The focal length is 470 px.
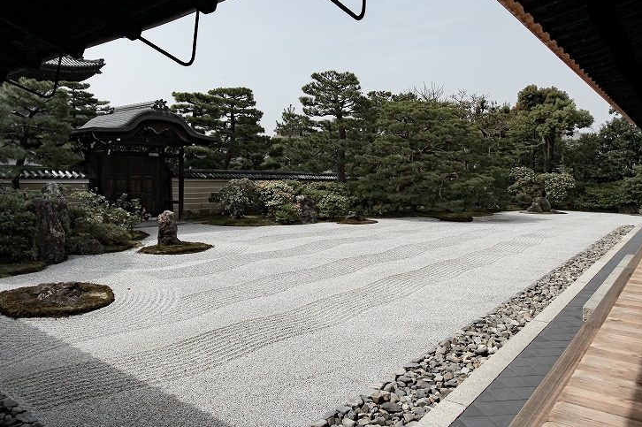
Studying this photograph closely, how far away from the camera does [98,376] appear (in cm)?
358

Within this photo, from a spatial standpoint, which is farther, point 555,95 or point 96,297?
point 555,95

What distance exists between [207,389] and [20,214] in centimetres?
637

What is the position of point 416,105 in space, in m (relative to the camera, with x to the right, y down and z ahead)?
(3.56, -4.06, 17.49)

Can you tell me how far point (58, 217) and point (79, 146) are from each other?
7.48 metres

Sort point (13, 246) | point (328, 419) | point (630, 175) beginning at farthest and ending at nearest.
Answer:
1. point (630, 175)
2. point (13, 246)
3. point (328, 419)

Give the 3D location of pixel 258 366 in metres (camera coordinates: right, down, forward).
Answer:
(-0.51, 1.22, 3.81)

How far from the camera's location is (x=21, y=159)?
41.4 feet

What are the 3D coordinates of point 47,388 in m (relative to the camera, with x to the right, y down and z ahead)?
(-1.97, 1.25, 3.35)

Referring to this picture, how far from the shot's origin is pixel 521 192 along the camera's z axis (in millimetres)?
23047

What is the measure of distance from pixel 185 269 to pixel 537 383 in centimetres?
547

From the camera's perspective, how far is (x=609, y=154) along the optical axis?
24119 mm

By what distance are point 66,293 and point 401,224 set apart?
10782 millimetres

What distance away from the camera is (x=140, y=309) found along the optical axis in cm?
528

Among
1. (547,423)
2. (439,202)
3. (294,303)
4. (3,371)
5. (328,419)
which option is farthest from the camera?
(439,202)

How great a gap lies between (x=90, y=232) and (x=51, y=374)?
254 inches

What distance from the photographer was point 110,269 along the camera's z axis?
7.41 metres

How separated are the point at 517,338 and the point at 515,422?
6.74 ft

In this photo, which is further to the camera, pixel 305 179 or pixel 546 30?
pixel 305 179

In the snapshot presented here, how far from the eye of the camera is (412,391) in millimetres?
3442

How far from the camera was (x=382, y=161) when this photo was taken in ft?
56.2

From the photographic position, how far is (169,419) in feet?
9.80

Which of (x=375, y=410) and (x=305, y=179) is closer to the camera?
(x=375, y=410)
